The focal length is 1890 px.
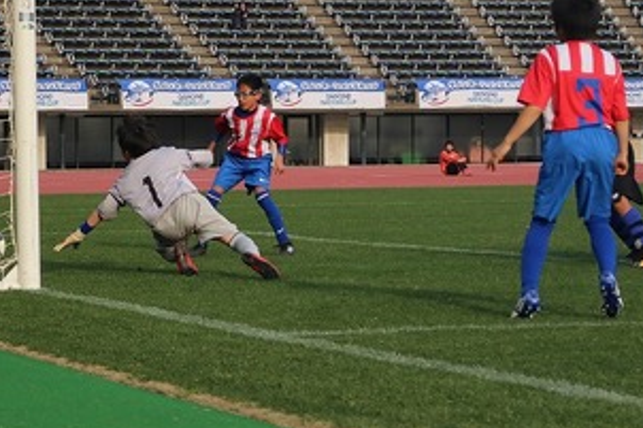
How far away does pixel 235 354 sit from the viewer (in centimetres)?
926

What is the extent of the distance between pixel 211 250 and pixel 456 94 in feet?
112

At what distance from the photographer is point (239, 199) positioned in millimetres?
31248

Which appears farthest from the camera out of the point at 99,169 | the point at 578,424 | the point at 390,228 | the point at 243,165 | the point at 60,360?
the point at 99,169

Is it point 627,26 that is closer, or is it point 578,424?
point 578,424

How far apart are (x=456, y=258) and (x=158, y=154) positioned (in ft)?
10.0

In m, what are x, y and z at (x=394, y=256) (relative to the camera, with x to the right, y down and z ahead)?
(0.63, 0.37, 16.33)

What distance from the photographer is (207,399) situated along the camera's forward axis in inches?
310

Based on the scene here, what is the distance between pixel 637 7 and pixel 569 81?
158ft

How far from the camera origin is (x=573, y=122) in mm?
10605

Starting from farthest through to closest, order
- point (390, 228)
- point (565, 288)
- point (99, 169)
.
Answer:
point (99, 169), point (390, 228), point (565, 288)

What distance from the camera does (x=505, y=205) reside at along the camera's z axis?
2666 cm

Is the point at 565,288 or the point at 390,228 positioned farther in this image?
the point at 390,228

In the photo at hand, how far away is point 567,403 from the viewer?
7503mm

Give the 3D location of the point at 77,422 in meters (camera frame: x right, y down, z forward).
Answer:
(-0.93, 0.79, 7.30)

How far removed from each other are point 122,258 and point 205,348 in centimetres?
726

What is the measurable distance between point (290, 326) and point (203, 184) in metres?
26.4

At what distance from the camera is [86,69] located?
4975 centimetres

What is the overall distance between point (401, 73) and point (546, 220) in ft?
140

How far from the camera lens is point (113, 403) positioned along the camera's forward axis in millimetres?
7769

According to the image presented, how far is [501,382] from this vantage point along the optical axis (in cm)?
817

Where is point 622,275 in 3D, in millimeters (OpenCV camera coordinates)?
(2224, 457, 13950)

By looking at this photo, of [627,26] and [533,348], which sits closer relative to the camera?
[533,348]
